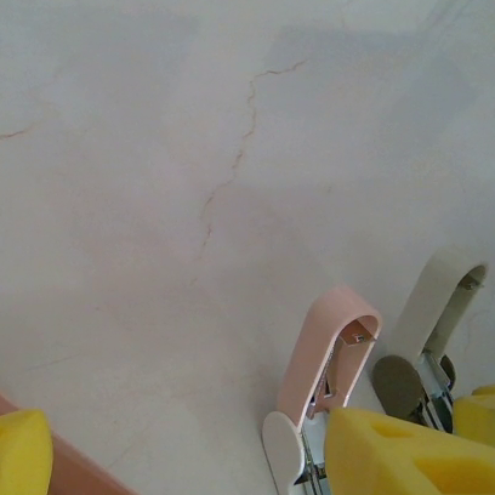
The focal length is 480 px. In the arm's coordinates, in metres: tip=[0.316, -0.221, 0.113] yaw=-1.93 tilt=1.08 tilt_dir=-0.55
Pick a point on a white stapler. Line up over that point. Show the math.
White stapler: pixel (442, 305)
Going straight down, the gripper lands at: (125, 479)
Gap right in the image: about 0.126 m
Gap up in the image: about 0.070 m
Image right, in the arm's axes = (cos(yaw), sin(yaw)) = (cos(-1.93), sin(-1.93)) = (-0.352, -0.936)
Image up, in the arm's axes = (-sin(yaw), cos(yaw)) = (0.936, -0.352)
Move = gap right * image right + gap up * image up = 0.126 * (-0.352, -0.936) + 0.070 * (0.936, -0.352) = (0.021, -0.143) m
Goal = tip + move = (0.316, -0.221) + (0.021, -0.143) = (0.337, -0.364) m
Distance to move = sqrt(0.021^2 + (-0.143)^2) = 0.145 m
Lined up already (within 0.02 m)? 0.145 >= 0.02, so no
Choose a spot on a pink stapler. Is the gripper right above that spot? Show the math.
Pink stapler: pixel (325, 358)
Going straight down, the gripper lands at: (125, 479)
Gap right in the image: about 0.065 m
Gap up in the image: about 0.039 m
Image right, in the arm's axes = (cos(yaw), sin(yaw)) = (cos(-1.93), sin(-1.93)) = (-0.352, -0.936)
Image up, in the arm's axes = (-sin(yaw), cos(yaw)) = (0.936, -0.352)
Move = gap right * image right + gap up * image up = 0.065 * (-0.352, -0.936) + 0.039 * (0.936, -0.352) = (0.014, -0.075) m
Goal = tip + move = (0.316, -0.221) + (0.014, -0.075) = (0.330, -0.296) m
Distance to move = sqrt(0.014^2 + (-0.075)^2) = 0.076 m
Lined up (within 0.02 m)? 0.076 >= 0.02, so no
